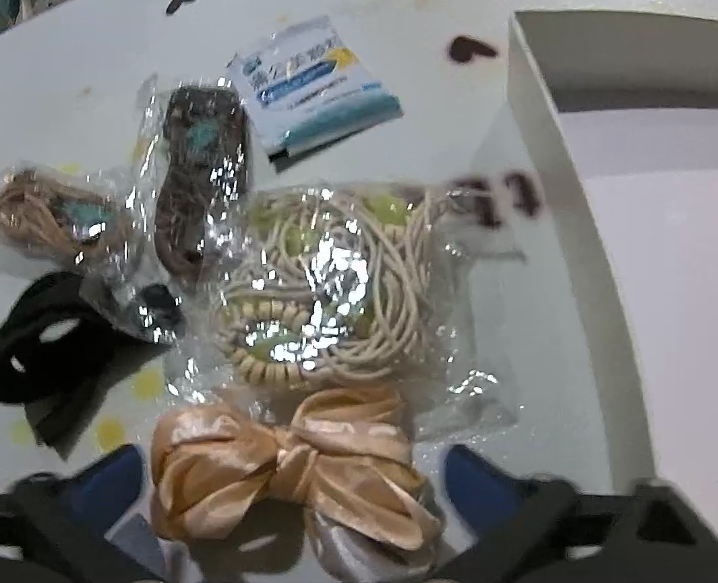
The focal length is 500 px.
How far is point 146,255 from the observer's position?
0.678 ft

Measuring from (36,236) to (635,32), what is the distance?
31.8 cm

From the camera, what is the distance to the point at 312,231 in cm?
17.7

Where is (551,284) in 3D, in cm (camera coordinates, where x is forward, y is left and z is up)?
(19.0, -7.7, 0.4)

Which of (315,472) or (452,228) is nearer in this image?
(315,472)

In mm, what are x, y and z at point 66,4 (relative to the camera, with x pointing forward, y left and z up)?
(385, 284, 302)

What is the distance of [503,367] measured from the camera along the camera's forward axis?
0.178 m

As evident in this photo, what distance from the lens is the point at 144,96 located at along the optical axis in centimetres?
27.9

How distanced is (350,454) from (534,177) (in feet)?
0.483

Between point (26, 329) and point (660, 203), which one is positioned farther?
point (660, 203)

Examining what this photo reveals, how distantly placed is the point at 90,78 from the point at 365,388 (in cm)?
30.7

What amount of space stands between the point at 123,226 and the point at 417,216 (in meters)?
0.135

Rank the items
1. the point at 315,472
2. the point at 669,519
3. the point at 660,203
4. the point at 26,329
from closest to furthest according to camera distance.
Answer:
the point at 669,519 → the point at 315,472 → the point at 26,329 → the point at 660,203

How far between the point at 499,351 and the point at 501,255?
0.133 feet

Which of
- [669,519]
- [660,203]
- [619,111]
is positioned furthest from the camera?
[619,111]

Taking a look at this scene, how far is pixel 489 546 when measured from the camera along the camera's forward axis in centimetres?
6.6

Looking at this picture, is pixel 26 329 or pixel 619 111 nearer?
pixel 26 329

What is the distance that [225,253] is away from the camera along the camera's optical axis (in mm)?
183

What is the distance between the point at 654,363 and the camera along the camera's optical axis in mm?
167

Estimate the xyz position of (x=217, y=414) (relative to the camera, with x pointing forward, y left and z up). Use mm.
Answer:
(152, 45, -39)

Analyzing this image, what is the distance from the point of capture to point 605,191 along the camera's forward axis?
203 mm

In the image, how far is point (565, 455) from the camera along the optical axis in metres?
0.160

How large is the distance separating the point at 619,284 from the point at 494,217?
81mm
